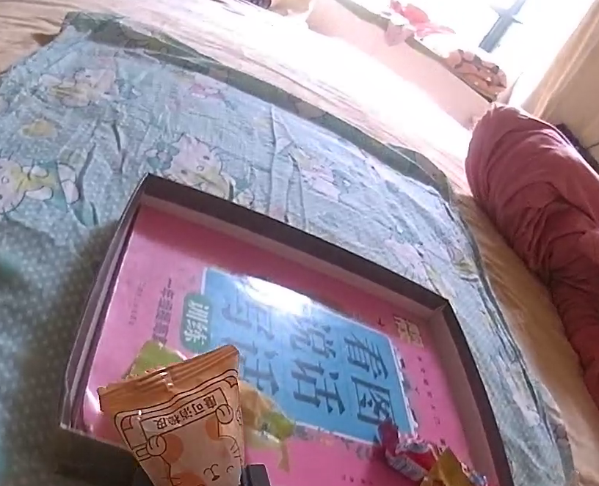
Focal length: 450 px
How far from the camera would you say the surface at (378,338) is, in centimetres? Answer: 36.9 cm
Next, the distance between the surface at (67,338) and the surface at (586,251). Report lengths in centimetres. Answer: 82.9 cm
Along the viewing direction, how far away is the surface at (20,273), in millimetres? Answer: 226 mm
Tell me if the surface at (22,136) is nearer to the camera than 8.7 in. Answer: no
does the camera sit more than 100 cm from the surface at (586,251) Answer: no
